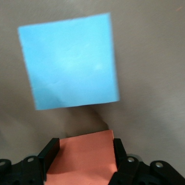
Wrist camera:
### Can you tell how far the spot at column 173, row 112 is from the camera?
16.8 centimeters.

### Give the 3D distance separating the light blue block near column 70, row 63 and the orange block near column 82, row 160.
8.4 centimeters.

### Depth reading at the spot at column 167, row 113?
16.9 centimeters.

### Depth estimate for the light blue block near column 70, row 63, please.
10.2 centimeters.

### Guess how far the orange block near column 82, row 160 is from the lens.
13.0 centimeters.

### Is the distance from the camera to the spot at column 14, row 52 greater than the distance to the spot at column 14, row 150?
No.

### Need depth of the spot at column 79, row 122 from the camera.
17.6 centimeters.

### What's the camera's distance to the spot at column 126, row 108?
16.9 centimeters.

